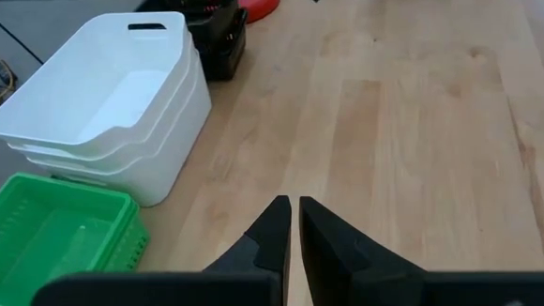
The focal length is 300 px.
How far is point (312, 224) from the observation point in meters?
0.084

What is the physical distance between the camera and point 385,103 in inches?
15.14

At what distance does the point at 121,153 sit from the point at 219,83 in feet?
0.743

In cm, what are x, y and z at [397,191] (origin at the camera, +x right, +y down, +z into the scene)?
(12.8, 3.9, 31.2)

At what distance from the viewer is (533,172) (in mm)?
301

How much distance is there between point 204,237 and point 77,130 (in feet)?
0.683

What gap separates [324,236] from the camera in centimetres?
7.4

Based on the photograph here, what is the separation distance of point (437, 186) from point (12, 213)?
17.24 inches

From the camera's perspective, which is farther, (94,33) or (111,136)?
(94,33)

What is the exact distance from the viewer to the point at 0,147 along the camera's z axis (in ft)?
5.332

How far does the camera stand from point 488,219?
0.921ft

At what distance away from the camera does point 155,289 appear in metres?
0.035

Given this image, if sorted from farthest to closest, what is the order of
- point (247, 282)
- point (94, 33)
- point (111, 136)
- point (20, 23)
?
point (20, 23) → point (94, 33) → point (111, 136) → point (247, 282)

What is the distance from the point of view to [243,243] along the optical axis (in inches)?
2.75

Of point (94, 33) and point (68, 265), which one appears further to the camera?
point (94, 33)

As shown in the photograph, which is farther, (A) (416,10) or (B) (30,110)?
(A) (416,10)

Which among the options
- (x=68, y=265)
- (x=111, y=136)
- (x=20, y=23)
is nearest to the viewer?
(x=111, y=136)

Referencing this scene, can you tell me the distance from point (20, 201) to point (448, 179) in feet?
1.464

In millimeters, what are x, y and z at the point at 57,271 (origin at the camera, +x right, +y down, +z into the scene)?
(-220, 122, 301)

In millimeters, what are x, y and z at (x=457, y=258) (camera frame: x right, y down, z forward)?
(162, 93, 265)

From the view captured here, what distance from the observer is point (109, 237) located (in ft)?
0.832

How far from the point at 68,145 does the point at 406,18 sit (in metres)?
0.492

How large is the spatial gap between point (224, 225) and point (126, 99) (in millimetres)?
248
